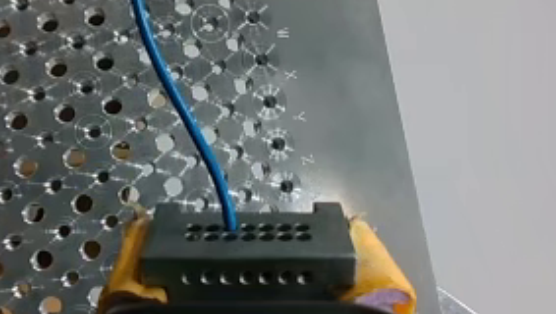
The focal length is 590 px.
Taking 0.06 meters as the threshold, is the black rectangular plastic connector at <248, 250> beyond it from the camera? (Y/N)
Y

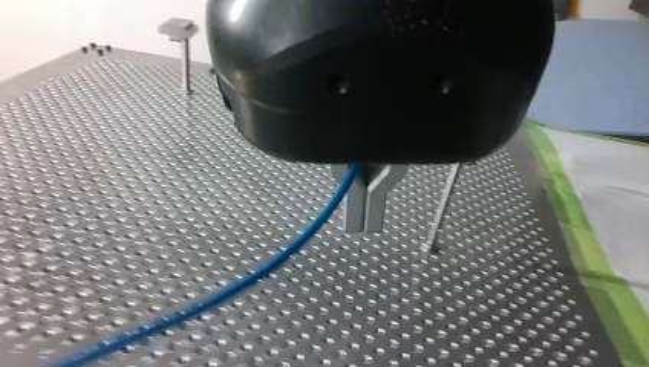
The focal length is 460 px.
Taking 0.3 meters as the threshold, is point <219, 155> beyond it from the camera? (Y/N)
Y

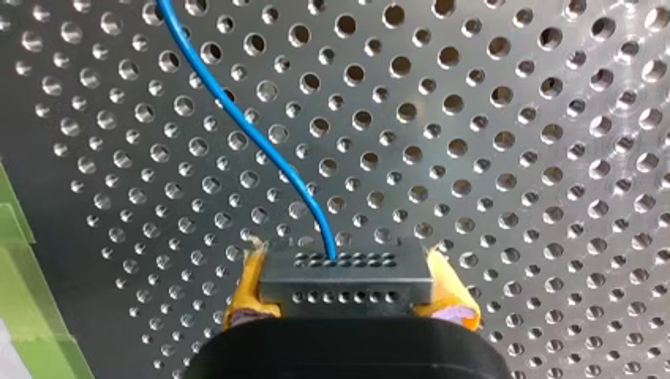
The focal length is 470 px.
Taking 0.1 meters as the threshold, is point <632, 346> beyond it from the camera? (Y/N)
Y

